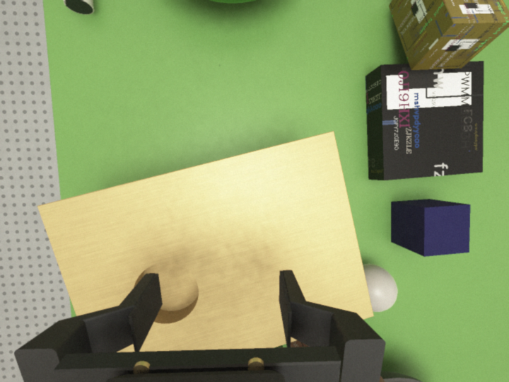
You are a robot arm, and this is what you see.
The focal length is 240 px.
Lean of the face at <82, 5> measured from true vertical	0 degrees
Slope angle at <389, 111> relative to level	0 degrees
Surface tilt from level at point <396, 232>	90 degrees
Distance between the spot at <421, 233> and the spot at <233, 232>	17.4 cm
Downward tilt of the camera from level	83 degrees
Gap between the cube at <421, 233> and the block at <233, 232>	7.3 cm
